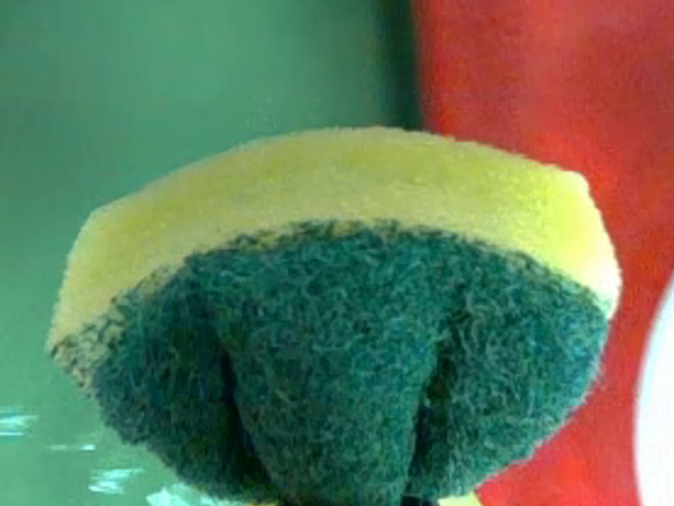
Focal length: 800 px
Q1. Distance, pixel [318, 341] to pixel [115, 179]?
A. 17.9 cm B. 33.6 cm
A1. A

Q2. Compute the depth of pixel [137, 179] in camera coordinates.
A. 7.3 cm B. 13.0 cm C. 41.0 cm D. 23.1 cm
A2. D

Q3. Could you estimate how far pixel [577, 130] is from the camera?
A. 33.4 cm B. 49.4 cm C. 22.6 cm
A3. C

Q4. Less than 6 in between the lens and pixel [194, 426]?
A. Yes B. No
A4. A

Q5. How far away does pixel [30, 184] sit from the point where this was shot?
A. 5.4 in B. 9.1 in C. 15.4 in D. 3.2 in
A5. B

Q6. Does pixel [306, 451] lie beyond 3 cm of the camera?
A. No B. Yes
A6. B

